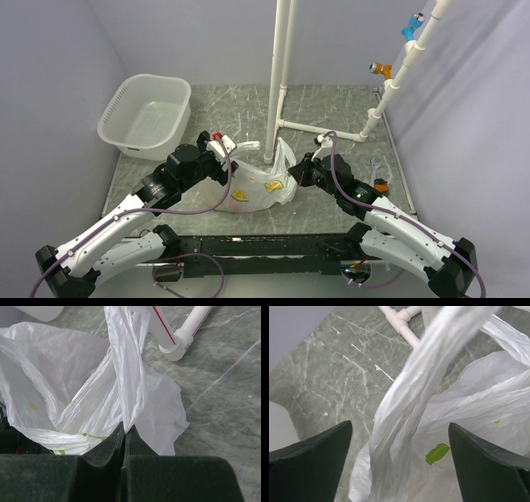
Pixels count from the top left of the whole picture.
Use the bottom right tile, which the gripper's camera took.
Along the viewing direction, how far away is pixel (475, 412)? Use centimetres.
Its depth is about 19.1 centimetres.
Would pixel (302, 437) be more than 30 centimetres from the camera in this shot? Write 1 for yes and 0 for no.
1
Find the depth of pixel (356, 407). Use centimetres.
Approximately 43.6 centimetres.
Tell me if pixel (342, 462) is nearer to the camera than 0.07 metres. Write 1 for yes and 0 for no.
0
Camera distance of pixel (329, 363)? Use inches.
Approximately 20.0 inches.
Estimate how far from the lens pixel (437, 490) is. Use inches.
Estimated at 12.8 inches.
